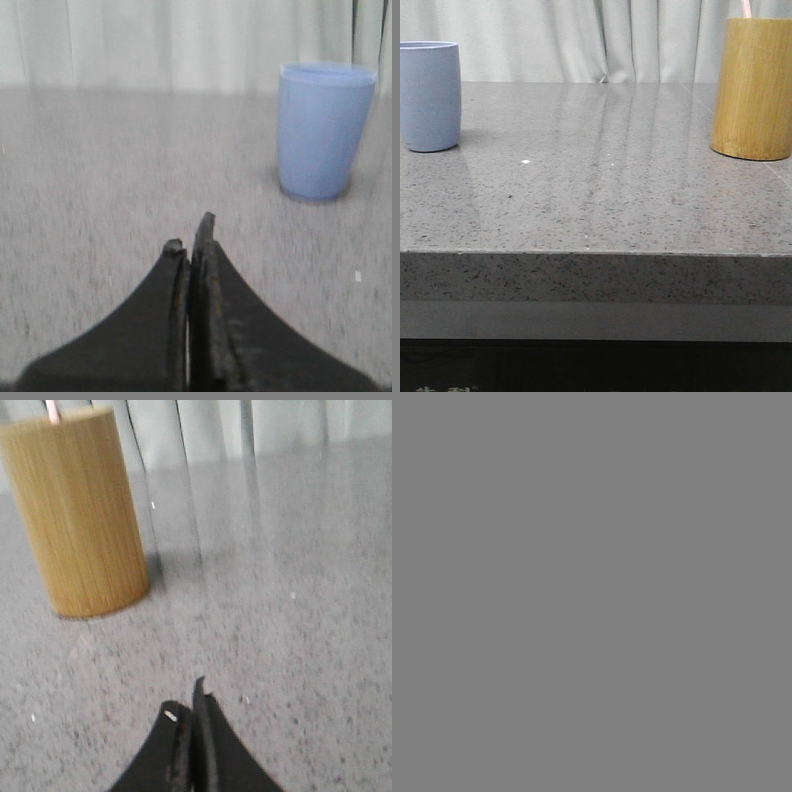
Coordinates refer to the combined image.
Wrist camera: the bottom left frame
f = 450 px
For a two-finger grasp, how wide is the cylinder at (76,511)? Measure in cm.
The cylinder at (76,511) has a width of 7.5 centimeters.
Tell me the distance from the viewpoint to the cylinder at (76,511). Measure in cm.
In this image, the depth of the cylinder at (76,511) is roughly 29.6 centimeters.
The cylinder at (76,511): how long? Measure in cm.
In real life, the cylinder at (76,511) is about 12.9 centimeters long.
